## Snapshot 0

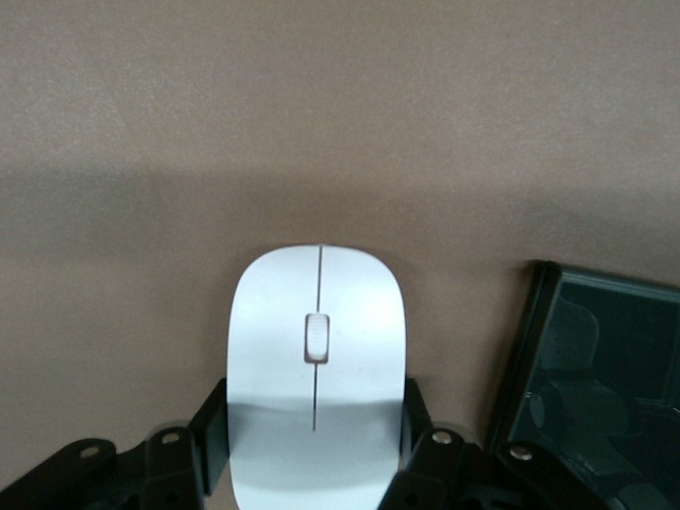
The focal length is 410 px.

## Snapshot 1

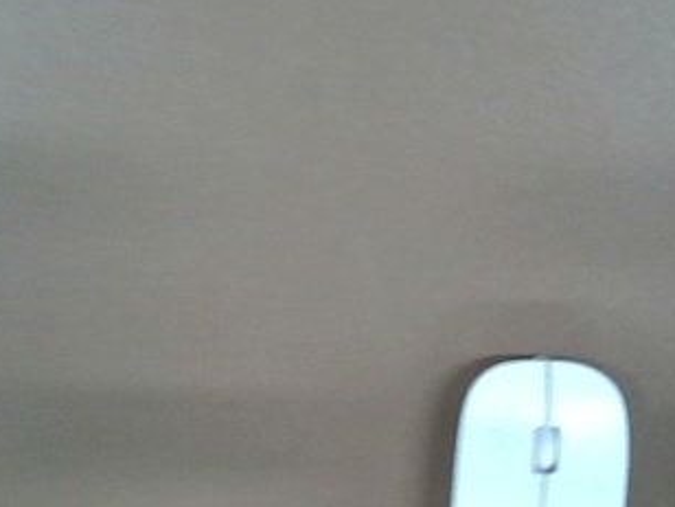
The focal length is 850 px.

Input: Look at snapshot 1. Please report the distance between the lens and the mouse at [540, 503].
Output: It's 269 mm away.
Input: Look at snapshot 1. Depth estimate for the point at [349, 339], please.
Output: Depth: 288 mm.
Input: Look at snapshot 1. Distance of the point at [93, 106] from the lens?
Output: 277 mm or so.
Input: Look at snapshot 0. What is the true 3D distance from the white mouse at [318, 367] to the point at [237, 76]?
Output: Straight line: 95 mm.
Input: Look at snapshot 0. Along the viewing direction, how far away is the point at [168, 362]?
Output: Close to 150 mm.
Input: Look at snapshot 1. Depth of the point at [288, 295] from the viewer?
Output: The point at [288, 295] sits about 286 mm away.
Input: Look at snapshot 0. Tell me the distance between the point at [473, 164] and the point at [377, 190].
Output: Around 33 mm.
